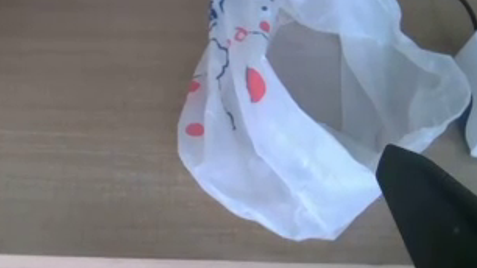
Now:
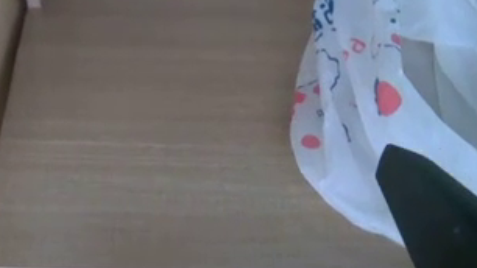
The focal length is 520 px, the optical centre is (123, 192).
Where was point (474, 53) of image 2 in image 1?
[376, 45]
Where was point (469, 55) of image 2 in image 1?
[372, 46]
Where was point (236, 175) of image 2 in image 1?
[127, 162]
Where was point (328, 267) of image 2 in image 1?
[205, 252]
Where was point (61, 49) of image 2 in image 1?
out of view
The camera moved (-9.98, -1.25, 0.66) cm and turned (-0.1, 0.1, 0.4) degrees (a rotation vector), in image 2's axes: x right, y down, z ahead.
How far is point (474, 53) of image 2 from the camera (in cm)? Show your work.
Same point in image 1: (376, 45)
Lens distortion: too large to triangulate
Depth by eye ≈ 51.6 cm
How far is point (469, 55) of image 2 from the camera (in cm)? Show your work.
Same point in image 1: (372, 46)
Lens distortion: too large to triangulate
Depth by eye ≈ 51.8 cm
